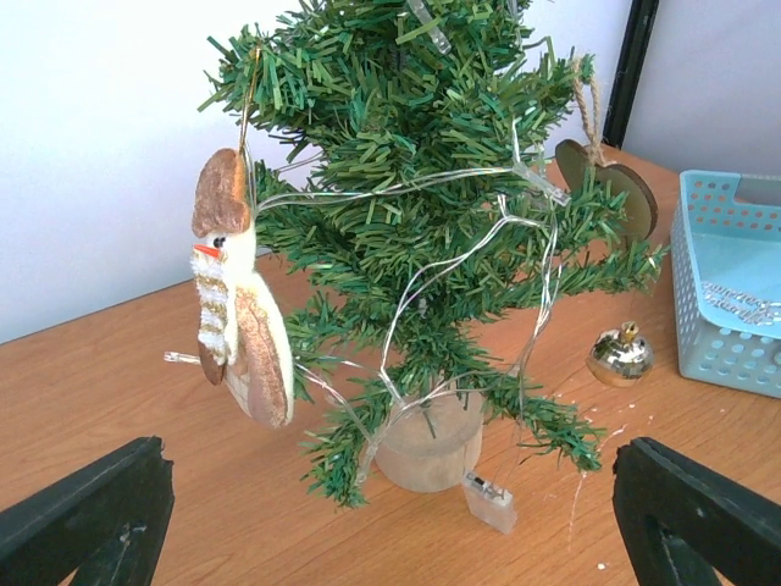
<question>Which side of the brown wooden ornament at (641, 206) do I put my fingers on to slide it farther from the gripper, left or right, in the camera view?
a. right
b. left</question>
<answer>b. left</answer>
<question>Drag the brown wooden ornament horizontally toward the nearest side edge of the frame. Which of its sides is at the back, right or left?
a. left
b. right</question>
<answer>a. left</answer>
